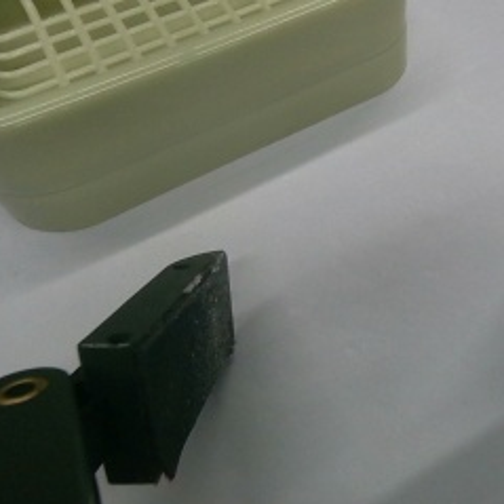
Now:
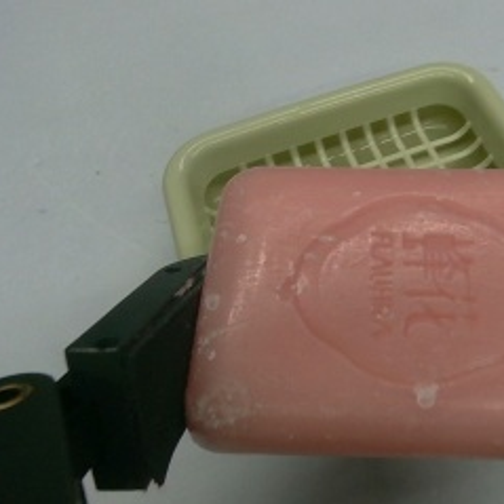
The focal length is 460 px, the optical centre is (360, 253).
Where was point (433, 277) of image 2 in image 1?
moved
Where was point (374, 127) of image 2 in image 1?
out of view
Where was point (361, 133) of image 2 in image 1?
out of view
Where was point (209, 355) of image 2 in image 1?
moved
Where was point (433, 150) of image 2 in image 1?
out of view
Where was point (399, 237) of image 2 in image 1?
moved
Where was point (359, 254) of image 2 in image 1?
moved
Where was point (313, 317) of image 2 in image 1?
moved
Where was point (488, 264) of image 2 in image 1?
out of view
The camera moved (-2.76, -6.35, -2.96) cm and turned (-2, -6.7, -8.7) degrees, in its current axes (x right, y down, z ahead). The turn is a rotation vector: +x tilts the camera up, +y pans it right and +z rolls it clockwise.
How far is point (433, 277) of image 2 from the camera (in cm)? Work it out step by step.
In image 1: it moved, so can't triangulate
Estimated depth ≈ 7.2 cm
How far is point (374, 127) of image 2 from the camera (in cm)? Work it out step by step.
In image 1: out of view, so can't triangulate
Estimated depth ≈ 17.7 cm
